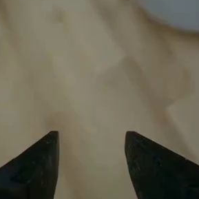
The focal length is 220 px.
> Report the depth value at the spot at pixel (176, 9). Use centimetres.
29 cm or so.
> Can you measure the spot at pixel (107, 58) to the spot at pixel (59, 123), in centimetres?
roughly 10 cm
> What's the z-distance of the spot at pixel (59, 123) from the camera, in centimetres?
Maybe 28 cm.
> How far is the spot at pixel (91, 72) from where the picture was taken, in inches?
It's about 12 in away.
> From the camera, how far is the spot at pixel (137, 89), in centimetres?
Approximately 27 cm.
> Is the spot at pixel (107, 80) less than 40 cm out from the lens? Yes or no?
yes
